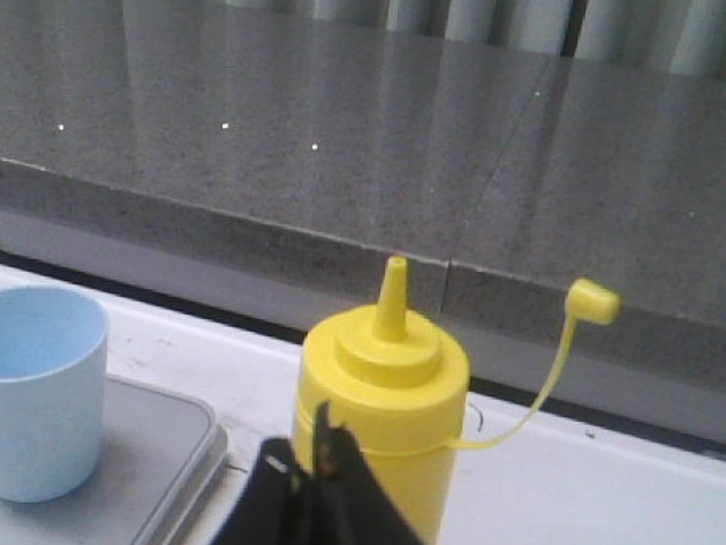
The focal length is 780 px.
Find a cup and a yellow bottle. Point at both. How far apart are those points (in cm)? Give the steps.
Cup: pixel (21, 351), depth ≈ 38.0 cm
Yellow bottle: pixel (389, 372), depth ≈ 26.3 cm
Difference in the image plane ≈ 16.5 cm
Depth difference = 38.0 - 26.3 = 11.7 cm
Distance = sqrt(difference in the image plane^2 + depth difference^2) = sqrt(16.5^2 + 11.7^2) = 20.2 cm
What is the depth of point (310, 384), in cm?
27.8
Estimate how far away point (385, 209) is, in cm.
56.2
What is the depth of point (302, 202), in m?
0.56
